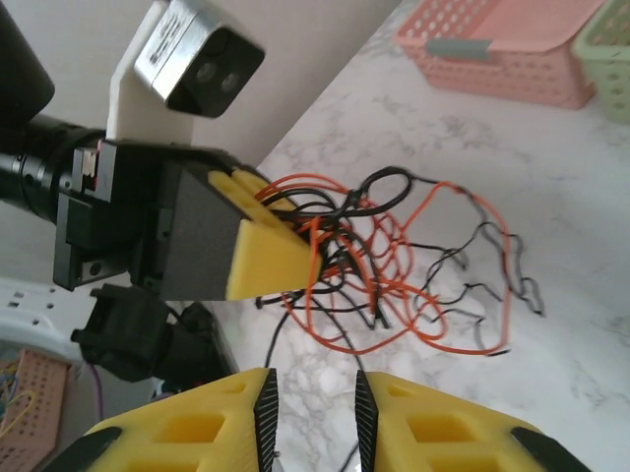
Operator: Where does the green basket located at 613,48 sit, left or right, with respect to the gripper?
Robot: right
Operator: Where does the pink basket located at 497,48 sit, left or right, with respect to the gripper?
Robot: right
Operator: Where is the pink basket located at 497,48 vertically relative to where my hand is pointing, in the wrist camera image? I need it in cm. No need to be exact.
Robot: up: 8 cm
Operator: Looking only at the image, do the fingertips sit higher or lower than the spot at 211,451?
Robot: higher
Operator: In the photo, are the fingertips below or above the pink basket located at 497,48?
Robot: below
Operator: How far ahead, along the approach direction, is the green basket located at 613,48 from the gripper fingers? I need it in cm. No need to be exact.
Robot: 21 cm
